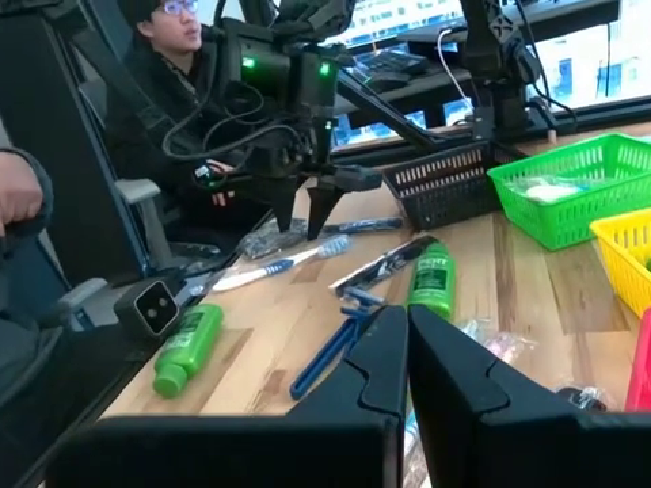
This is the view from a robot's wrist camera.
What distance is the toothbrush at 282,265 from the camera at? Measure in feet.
1.7 ft
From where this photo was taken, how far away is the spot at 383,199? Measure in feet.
2.0 ft
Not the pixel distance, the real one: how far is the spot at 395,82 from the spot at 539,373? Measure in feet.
2.8 ft
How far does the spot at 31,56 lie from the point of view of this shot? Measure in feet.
7.8 ft
